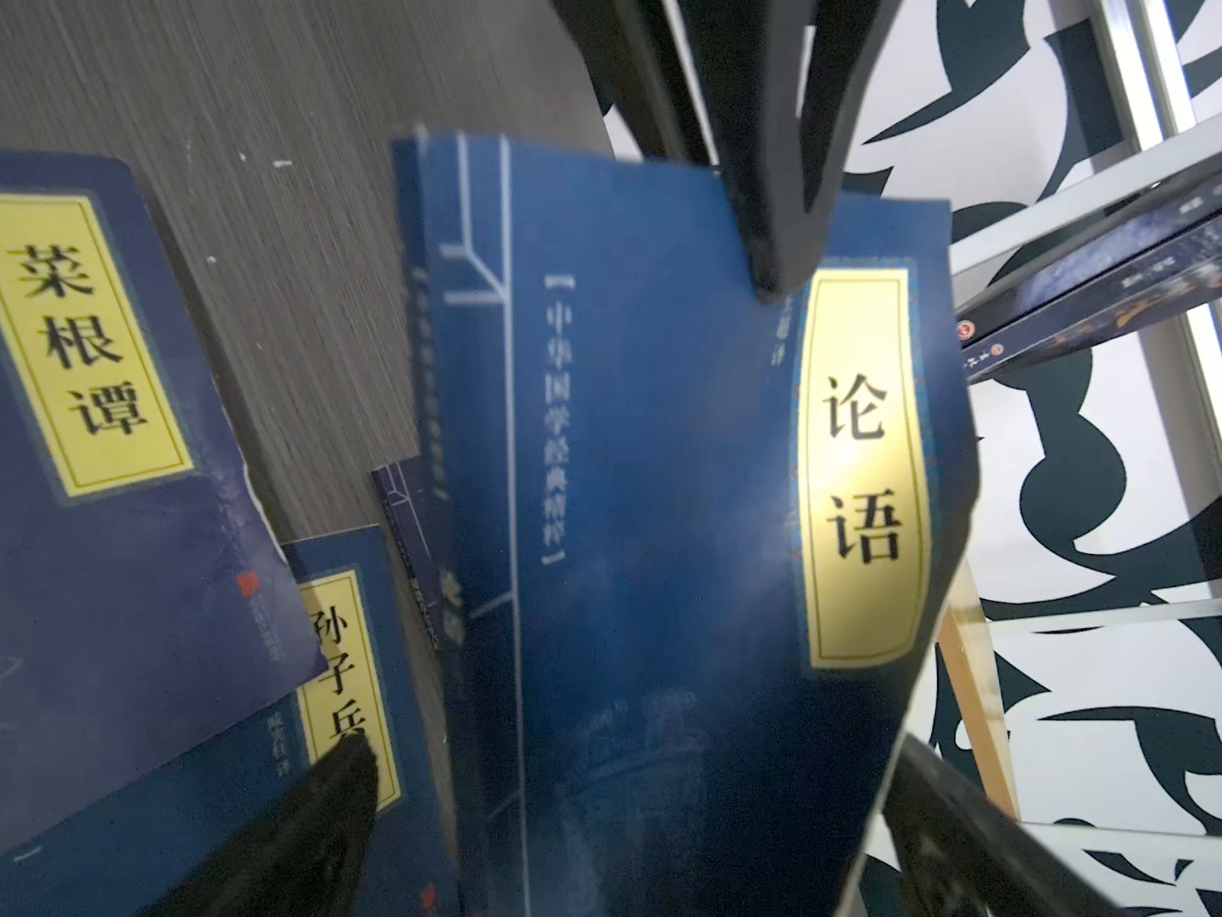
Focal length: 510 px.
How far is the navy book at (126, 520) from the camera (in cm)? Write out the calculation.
Physical size: about 18.9 cm
Edge pixels: (126, 167), (126, 783)
Apparent size = 783 - 167 = 616 px
Distance from the camera = focal length * physical size / apparent size = 510 * 18.9 / 616 = 15.6 cm
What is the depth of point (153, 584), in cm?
16.0
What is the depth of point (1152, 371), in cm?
42.1
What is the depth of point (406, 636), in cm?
24.5
